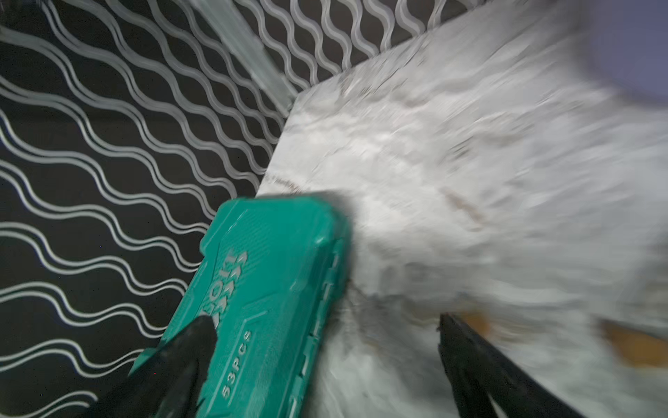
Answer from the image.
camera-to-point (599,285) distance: 13.1 cm
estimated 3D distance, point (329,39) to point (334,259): 40.7 cm
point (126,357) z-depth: 27.9 cm
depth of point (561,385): 12.0 cm
